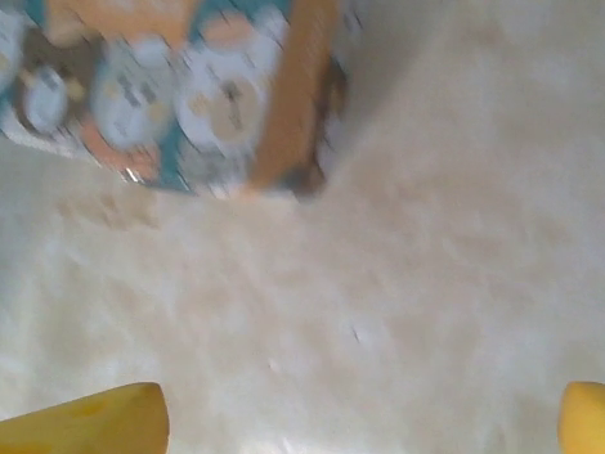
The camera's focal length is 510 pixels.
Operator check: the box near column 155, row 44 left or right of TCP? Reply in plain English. Aligning the TCP with the box near column 155, row 44 requires a shift to the left.
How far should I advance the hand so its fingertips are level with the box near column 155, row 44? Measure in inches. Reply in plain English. The forward offset of the box near column 155, row 44 from the gripper's fingertips along the gripper's axis is 5.8 in.
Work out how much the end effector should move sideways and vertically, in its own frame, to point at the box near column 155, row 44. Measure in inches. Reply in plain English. Aligning the claw with the box near column 155, row 44 in gripper coordinates takes 3.3 in to the left and 1.8 in up.
